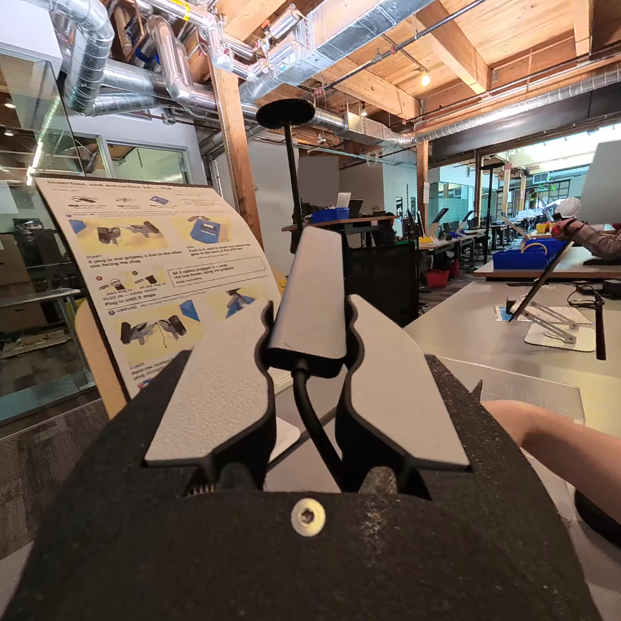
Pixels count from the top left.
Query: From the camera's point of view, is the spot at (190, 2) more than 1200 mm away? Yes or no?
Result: yes
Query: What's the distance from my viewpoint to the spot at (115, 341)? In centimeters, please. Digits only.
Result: 35.9
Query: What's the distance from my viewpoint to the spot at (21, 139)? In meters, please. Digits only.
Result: 4.143
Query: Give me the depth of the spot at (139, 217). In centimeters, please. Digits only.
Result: 44.6
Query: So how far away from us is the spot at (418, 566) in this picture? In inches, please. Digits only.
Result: 1.7
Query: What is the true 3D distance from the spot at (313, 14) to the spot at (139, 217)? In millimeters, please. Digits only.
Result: 3054
